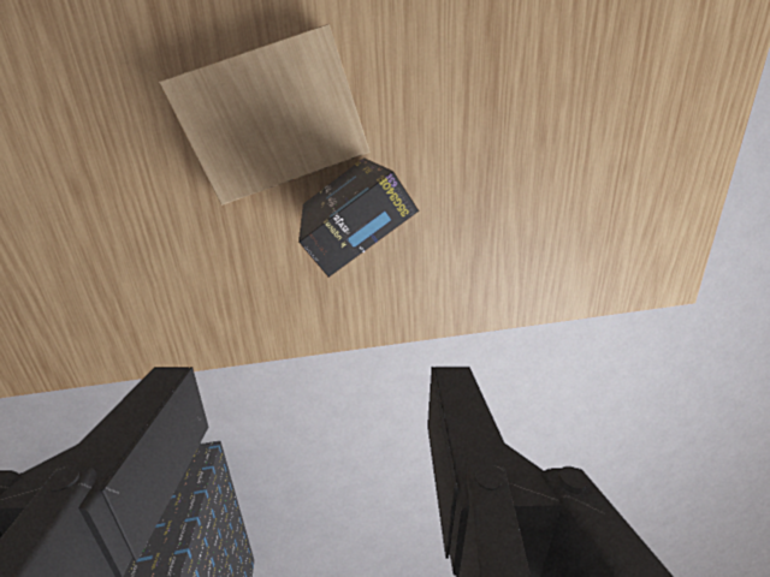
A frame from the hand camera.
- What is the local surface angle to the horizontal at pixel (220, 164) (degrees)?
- 0 degrees.
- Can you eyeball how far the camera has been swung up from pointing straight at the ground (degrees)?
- 24 degrees.
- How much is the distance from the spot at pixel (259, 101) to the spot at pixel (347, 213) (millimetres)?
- 144 mm.
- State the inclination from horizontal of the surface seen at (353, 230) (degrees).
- 0 degrees.
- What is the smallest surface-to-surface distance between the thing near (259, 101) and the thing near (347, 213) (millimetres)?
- 6 mm.
